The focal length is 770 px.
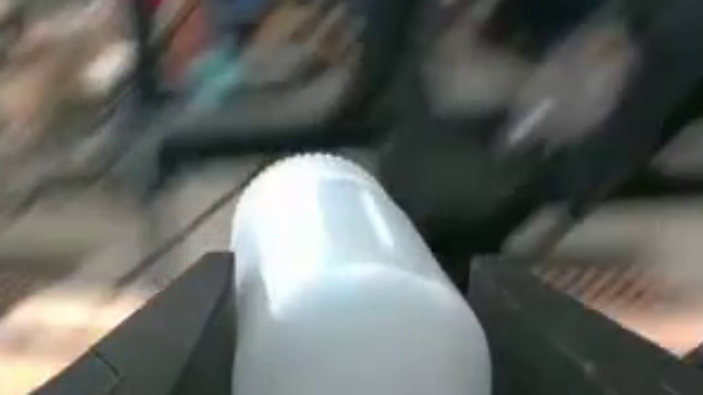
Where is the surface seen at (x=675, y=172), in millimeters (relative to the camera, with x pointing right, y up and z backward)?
(322, 26, -800)

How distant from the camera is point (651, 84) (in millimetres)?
181

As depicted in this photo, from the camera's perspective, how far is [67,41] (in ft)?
12.556

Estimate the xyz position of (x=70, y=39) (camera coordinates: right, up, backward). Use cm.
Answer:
(-144.9, 81.5, -382.5)

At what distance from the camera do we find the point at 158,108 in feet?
2.804

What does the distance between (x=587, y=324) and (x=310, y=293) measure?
0.100 ft

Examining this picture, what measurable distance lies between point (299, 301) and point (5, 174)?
4.315 meters

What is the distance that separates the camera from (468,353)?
0.307 ft

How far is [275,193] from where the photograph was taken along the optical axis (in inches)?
4.97

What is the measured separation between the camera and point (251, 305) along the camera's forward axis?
9.7 centimetres

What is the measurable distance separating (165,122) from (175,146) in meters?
0.034

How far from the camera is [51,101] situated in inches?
153.52

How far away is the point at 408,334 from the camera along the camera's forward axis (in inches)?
3.64

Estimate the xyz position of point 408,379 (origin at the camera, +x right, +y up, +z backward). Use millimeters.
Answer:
(7, -21, -93)

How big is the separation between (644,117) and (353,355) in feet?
0.377

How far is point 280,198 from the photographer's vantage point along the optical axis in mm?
124
